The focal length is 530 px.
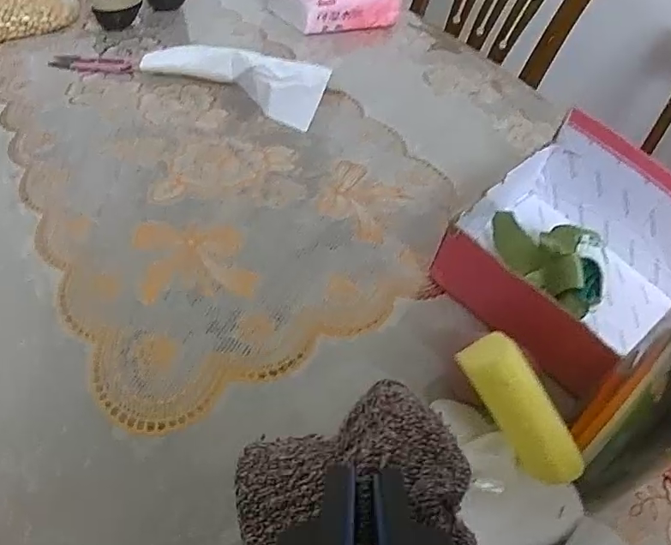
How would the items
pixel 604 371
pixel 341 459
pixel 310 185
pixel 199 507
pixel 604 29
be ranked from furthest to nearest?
pixel 604 29 > pixel 310 185 > pixel 604 371 > pixel 199 507 > pixel 341 459

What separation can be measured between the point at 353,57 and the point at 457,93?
0.389 feet

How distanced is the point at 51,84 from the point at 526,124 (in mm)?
481

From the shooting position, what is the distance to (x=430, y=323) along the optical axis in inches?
12.29

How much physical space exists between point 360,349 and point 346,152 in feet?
0.619

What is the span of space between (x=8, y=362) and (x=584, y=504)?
12.66 inches

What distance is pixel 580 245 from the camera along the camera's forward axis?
1.052 feet

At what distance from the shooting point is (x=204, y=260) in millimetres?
315

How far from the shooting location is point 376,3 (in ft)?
1.923

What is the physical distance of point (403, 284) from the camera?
12.99 inches

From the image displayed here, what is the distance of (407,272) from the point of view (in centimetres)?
33.7

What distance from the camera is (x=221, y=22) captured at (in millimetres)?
567

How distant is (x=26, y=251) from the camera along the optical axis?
0.971 ft

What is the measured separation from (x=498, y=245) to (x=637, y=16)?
3.497ft

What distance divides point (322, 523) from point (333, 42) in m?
0.570

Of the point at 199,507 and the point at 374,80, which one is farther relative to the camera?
the point at 374,80

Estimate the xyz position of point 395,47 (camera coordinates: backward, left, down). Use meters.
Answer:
(-0.591, -0.069, -0.273)

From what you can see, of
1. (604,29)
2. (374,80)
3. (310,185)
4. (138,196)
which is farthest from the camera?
(604,29)

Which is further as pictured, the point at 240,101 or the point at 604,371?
the point at 240,101

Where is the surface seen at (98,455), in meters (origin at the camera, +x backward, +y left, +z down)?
(-0.222, 0.115, 0.084)

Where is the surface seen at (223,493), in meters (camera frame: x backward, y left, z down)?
(-0.222, 0.053, 0.100)

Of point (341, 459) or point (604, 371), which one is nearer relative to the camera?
point (341, 459)

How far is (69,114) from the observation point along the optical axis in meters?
0.401
